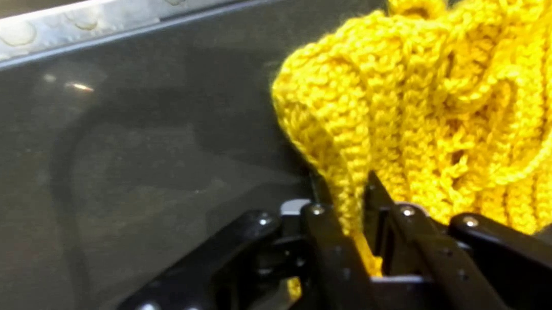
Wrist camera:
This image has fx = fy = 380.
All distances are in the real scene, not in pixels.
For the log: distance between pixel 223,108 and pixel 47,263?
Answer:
about 3.7 in
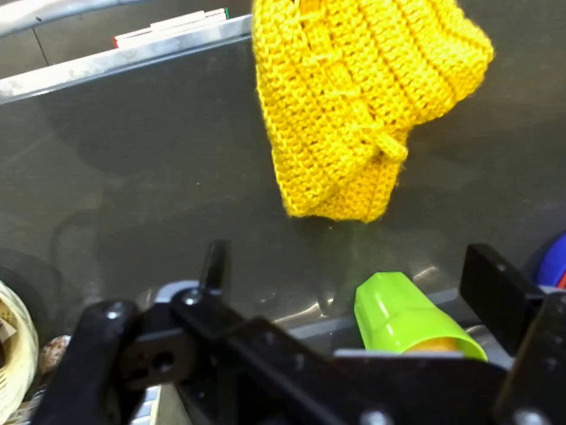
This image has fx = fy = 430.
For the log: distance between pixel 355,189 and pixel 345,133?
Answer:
about 2.2 in
